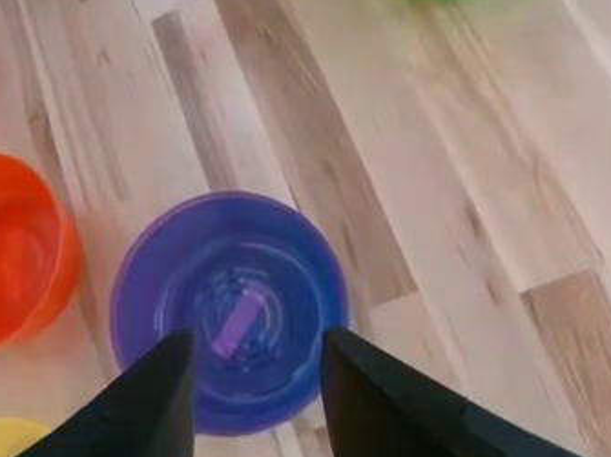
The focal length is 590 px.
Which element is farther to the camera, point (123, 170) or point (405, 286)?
point (123, 170)

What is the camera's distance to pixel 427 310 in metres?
0.33

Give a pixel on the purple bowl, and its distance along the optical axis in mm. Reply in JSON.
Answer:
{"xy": [230, 308], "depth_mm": 328}

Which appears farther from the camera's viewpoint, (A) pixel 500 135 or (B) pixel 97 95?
(B) pixel 97 95

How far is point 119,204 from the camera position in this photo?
0.36 metres

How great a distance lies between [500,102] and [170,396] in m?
0.32

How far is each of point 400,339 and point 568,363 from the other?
0.261 ft

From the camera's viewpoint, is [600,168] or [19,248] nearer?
[600,168]

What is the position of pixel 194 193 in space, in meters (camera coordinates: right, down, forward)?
(-0.068, -0.021, 0.357)

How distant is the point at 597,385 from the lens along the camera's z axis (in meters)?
0.31

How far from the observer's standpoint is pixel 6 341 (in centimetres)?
33.2

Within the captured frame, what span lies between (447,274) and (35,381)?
247 millimetres

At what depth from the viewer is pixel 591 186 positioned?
334 millimetres

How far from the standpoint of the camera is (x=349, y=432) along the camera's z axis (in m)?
0.09

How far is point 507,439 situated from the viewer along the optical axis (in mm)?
68

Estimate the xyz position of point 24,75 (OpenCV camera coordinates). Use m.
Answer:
(-0.198, -0.109, 0.396)

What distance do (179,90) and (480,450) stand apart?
0.35 metres

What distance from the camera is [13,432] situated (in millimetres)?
302
